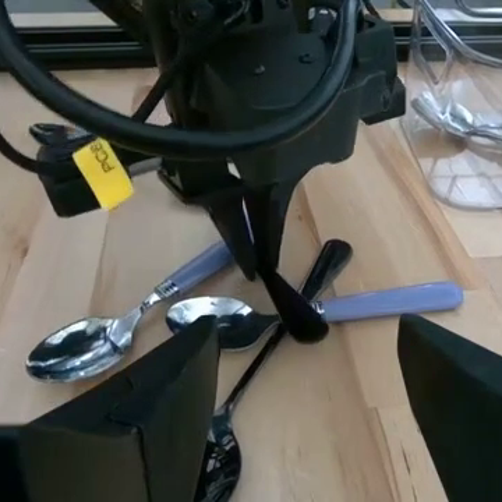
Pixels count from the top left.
To get the light-blue handle @ (215, 257) closer to the gripper, should someone slide it right or left in the camera image?
Answer:
right
In a depth map where nearer surfaces are rendered brighter, which of the dark spoon @ (222, 465) or the light-blue handle @ (215, 257) would appear brighter?
Answer:
the dark spoon
